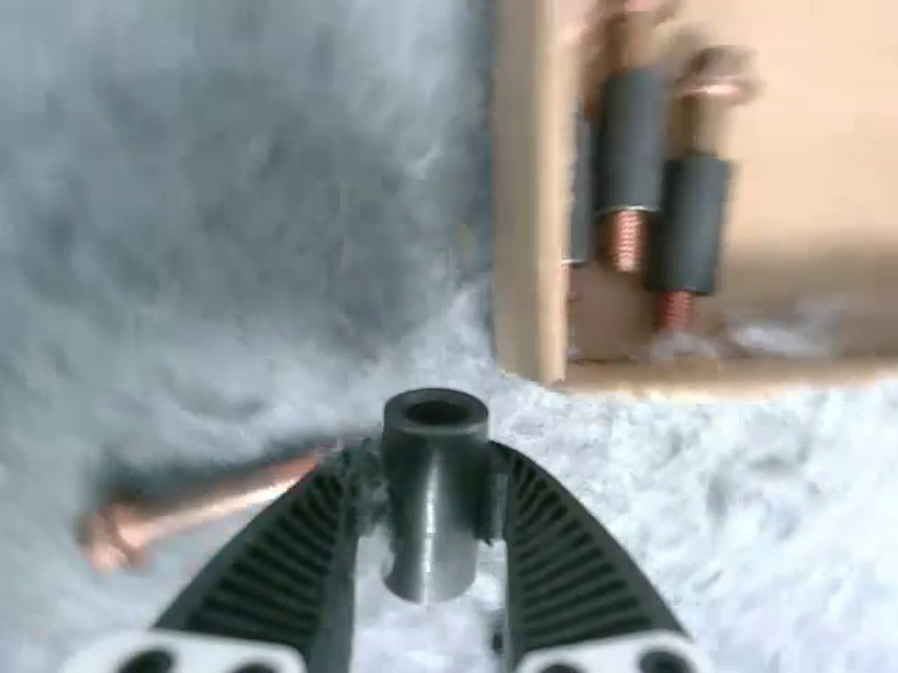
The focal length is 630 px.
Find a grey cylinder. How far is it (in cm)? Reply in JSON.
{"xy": [435, 440], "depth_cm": 10.6}
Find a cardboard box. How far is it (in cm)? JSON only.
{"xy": [811, 227], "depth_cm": 18.2}
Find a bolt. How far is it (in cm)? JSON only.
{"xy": [719, 83], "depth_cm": 16.6}
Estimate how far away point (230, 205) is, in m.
0.16
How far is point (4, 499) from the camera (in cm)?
15.4
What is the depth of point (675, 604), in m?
0.18
